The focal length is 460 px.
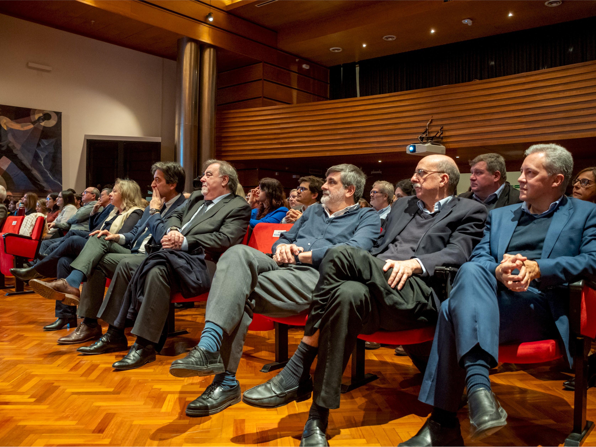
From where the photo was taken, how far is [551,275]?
5.32 feet

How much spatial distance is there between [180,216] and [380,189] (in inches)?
71.1

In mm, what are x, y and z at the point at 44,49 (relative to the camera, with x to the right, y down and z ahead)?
(-4304, -2964, 7829)

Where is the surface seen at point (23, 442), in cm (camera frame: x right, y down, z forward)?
(-98, 78, 165)

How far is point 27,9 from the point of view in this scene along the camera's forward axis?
733cm

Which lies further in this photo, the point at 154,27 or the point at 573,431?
the point at 154,27

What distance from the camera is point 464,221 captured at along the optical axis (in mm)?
2079

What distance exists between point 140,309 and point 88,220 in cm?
287

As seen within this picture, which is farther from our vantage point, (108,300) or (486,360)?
(108,300)

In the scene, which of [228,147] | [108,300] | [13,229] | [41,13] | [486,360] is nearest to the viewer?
[486,360]

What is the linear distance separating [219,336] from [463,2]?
23.9 ft

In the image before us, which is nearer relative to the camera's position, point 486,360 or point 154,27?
point 486,360

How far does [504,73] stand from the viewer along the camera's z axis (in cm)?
874

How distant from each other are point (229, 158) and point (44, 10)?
3855 mm

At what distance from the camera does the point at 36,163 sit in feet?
25.5

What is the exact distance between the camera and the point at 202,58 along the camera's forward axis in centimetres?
846

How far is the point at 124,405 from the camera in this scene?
1979 mm

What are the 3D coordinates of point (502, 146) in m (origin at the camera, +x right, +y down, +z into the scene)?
(3.14, -1.19, 6.99)

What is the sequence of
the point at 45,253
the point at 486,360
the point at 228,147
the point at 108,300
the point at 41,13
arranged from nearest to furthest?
the point at 486,360 < the point at 108,300 < the point at 45,253 < the point at 41,13 < the point at 228,147

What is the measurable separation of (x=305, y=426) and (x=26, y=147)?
25.8 feet

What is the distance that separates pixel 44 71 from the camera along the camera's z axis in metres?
7.85

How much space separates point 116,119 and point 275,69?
130 inches

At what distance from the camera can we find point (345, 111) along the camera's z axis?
814cm
